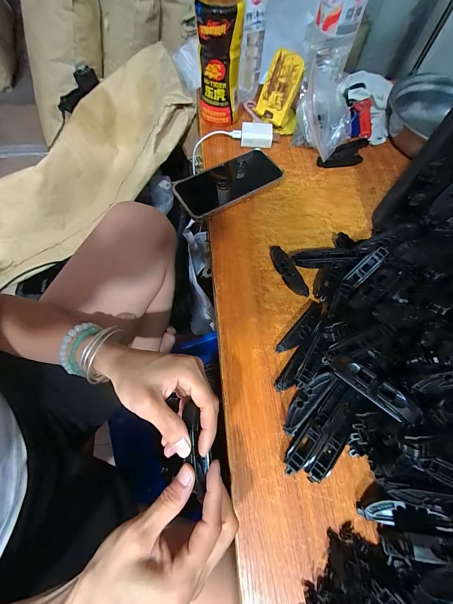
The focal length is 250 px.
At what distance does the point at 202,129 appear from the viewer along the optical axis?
1.581ft

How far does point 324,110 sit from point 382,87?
0.15 metres

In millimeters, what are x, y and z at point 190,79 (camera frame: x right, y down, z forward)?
(-100, -607, 681)

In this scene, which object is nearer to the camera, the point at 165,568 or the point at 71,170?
the point at 165,568

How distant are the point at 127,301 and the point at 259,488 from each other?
25.8cm

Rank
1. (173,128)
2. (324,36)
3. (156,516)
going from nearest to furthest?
(156,516)
(324,36)
(173,128)

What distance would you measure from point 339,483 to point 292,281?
0.22 metres

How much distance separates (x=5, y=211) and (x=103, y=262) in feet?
1.73

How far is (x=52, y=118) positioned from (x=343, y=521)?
1.45m

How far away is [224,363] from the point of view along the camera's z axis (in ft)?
0.94

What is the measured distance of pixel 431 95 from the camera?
17.52 inches

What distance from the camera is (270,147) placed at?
0.44 meters

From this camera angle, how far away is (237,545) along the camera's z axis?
0.732 feet

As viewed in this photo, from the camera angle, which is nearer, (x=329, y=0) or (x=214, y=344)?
(x=329, y=0)

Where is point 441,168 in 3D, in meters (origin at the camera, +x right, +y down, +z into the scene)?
(0.227, -0.141, 0.263)

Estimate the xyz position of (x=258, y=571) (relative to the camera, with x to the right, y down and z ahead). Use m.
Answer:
(0.028, 0.235, 0.217)

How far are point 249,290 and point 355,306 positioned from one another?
127 mm

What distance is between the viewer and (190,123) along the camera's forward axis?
583mm

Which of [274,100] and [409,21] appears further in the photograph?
[409,21]

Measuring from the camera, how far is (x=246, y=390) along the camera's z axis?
0.911 ft

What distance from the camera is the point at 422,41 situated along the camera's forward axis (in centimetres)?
97.7

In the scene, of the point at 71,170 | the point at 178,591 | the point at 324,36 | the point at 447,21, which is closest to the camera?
the point at 178,591

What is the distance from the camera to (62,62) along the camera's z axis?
0.95 m
